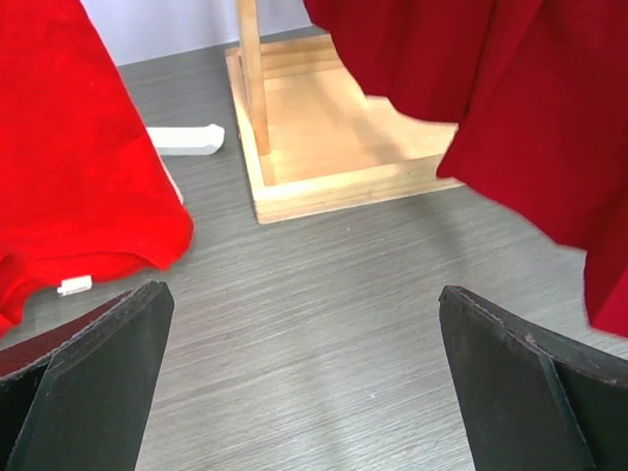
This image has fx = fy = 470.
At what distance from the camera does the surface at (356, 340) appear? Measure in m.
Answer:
0.470 m.
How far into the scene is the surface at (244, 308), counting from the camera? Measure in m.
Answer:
0.485 m.
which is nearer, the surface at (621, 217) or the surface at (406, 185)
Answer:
The surface at (621, 217).
